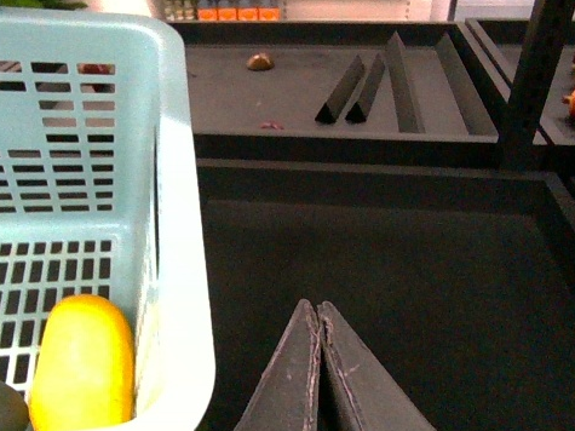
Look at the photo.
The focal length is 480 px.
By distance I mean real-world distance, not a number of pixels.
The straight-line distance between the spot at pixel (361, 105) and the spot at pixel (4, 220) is 81.3 centimetres.
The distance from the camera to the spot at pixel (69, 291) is 38.4 centimetres.
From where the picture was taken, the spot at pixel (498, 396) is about 52.7 centimetres away.
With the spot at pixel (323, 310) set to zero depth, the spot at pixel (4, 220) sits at 31.1 centimetres.
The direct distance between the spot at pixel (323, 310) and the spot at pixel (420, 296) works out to 58.9 centimetres.
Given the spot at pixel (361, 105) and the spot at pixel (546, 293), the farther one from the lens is the spot at pixel (361, 105).
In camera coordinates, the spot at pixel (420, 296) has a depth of 64.9 centimetres.
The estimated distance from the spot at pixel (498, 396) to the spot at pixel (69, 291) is 44.9 centimetres.
